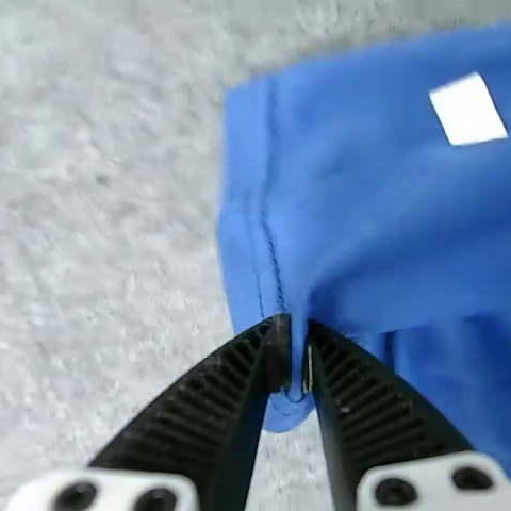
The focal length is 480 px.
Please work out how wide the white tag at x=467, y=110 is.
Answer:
About 1.7 centimetres, judging by the image.
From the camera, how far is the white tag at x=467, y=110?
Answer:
Around 15.8 centimetres.
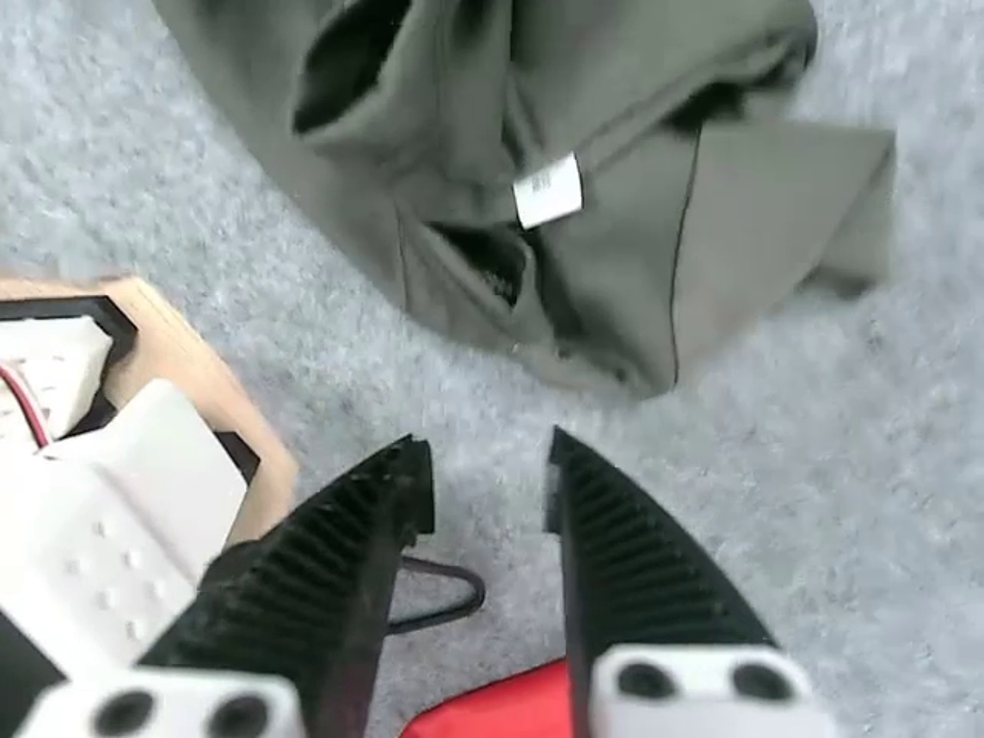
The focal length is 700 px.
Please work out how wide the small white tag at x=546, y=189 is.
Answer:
About 1.8 centimetres, judging by the image.
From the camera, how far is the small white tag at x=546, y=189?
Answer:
Around 18.8 centimetres.
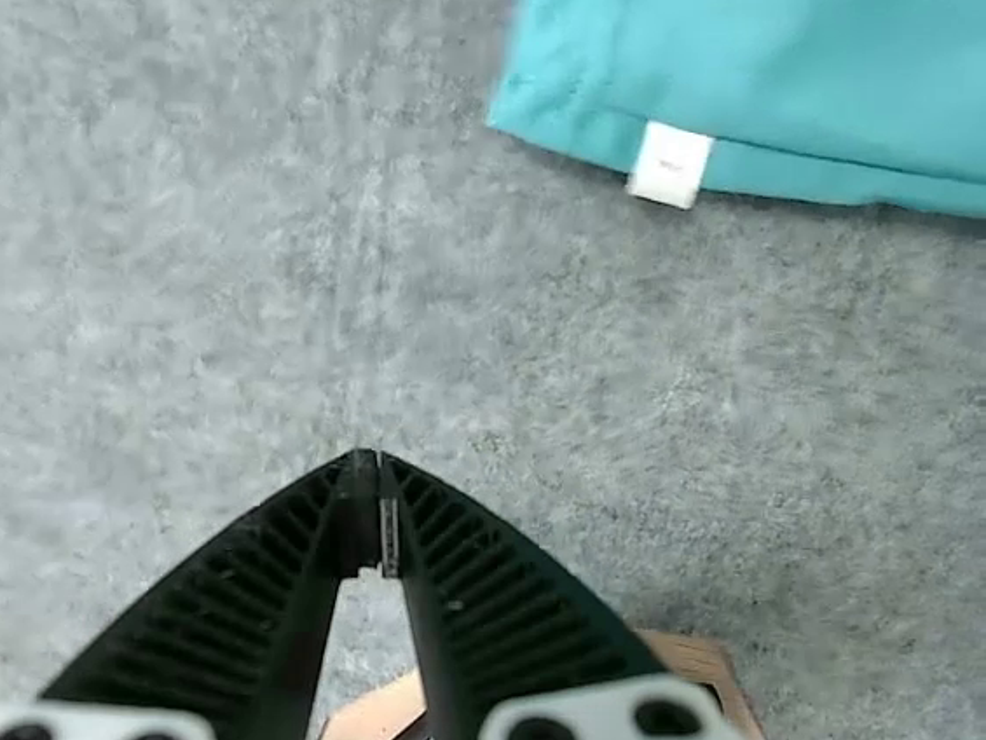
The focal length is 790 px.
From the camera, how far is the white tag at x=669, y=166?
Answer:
Around 18.1 centimetres.
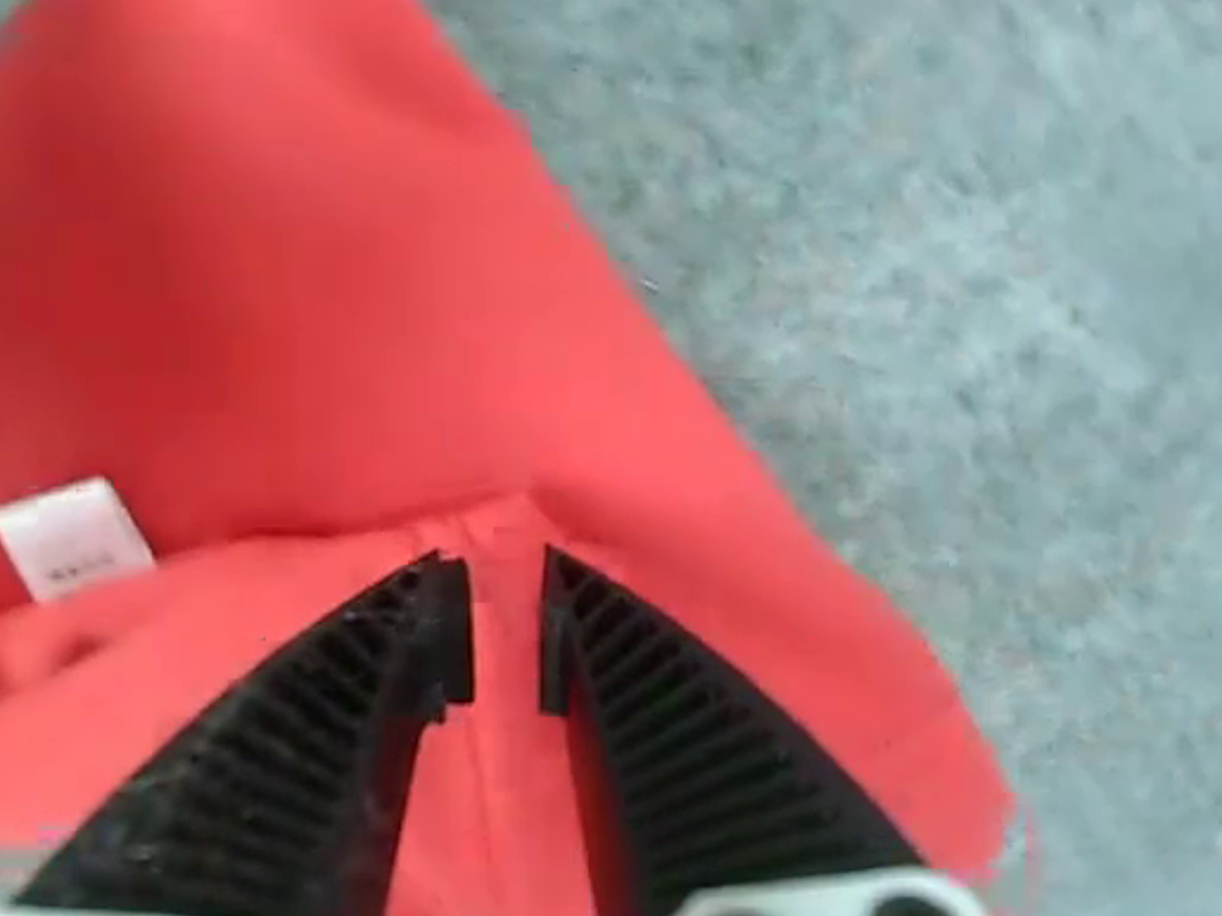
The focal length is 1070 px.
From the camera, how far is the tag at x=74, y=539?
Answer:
Around 15.7 centimetres.
